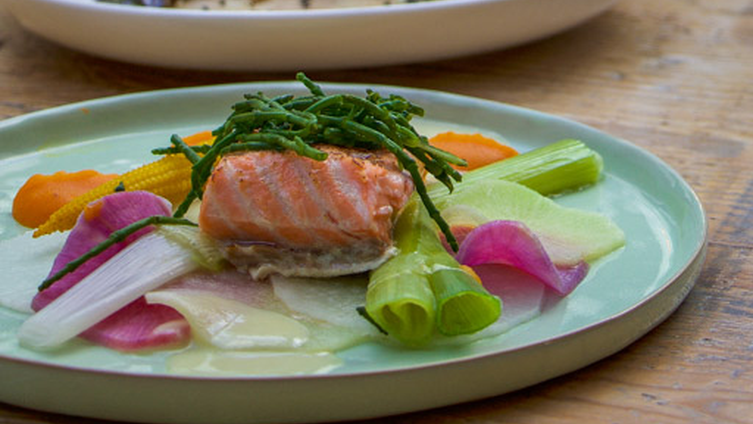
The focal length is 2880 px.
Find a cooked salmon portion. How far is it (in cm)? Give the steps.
Pixel: (305, 211)
Edges: (199, 217), (406, 202)
Apparent size = √((406 − 199)² + (217 − 202)²) = 208 px
Physical size ≈ 6.7 cm
Distance from the camera = focal length × physical size ÷ apparent size = 2880 × 6.7 ÷ 208 = 92.8 cm
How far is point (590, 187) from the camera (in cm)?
102.2
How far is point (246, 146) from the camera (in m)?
0.948
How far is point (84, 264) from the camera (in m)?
0.918
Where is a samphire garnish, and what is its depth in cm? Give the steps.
Pixel: (327, 128)
Edges: (153, 149), (456, 161)
Apparent size = √((456 − 153)² + (161 − 149)²) = 303 px
Physical size ≈ 10.1 cm
Distance from the camera = focal length × physical size ÷ apparent size = 2880 × 10.1 ÷ 303 = 96.0 cm
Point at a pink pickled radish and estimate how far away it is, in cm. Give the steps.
Pixel: (518, 253)
Edges: (466, 234), (581, 278)
Apparent size = √((581 − 466)² + (278 − 234)²) = 123 px
Physical size ≈ 4.0 cm
Distance from the camera = focal length × physical size ÷ apparent size = 2880 × 4.0 ÷ 123 = 93.7 cm
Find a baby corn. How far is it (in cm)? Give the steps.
Pixel: (141, 177)
Edges: (34, 231), (190, 165)
Apparent size = √((190 − 34)² + (231 − 165)²) = 169 px
Physical size ≈ 5.8 cm
Distance from the camera = focal length × physical size ÷ apparent size = 2880 × 5.8 ÷ 169 = 98.8 cm
